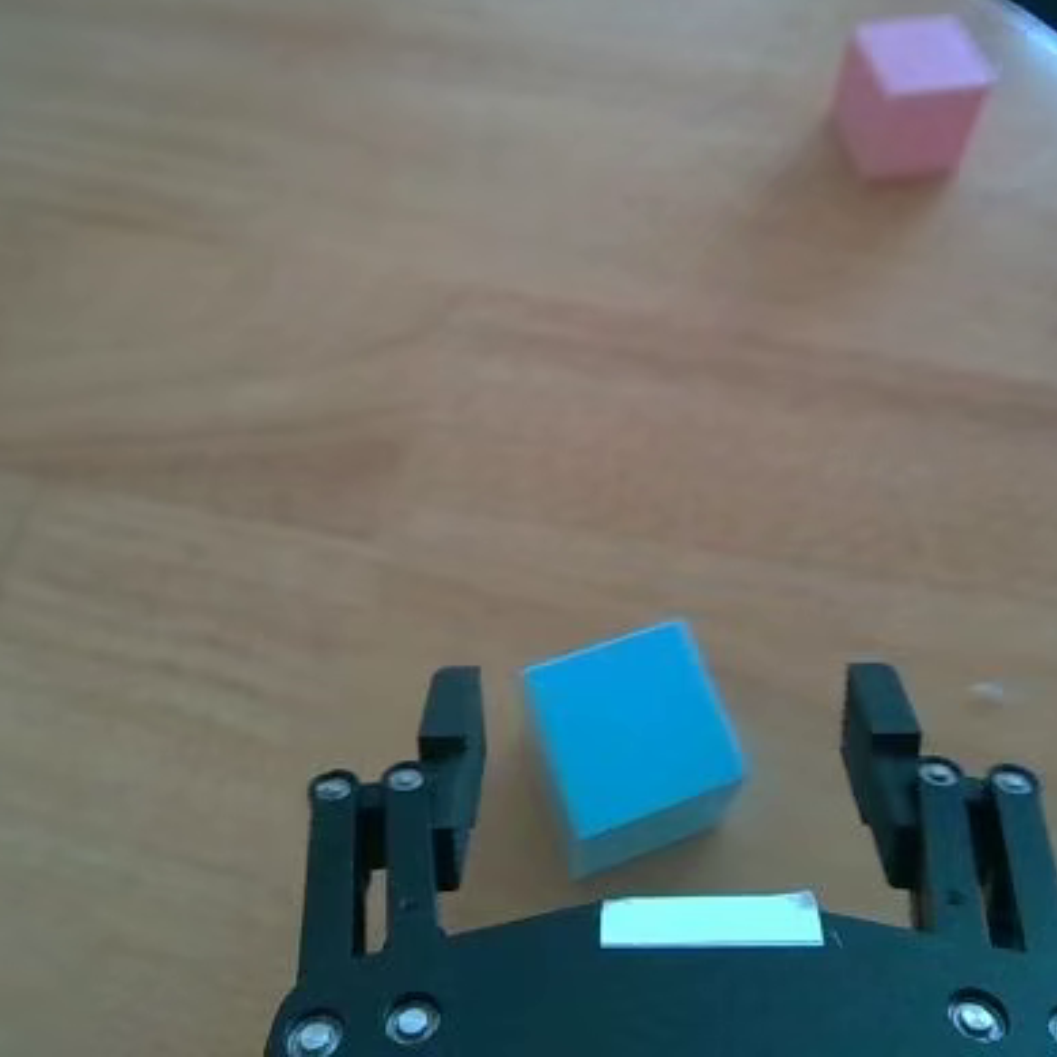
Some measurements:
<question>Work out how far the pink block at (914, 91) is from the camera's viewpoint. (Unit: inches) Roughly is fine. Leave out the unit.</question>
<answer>11</answer>
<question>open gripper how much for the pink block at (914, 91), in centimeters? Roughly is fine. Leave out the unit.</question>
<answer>4</answer>
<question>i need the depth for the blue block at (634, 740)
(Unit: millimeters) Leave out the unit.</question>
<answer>175</answer>
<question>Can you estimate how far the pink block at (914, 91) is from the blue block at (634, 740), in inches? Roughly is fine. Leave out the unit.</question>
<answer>7</answer>
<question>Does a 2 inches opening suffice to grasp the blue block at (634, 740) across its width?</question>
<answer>Yes.</answer>
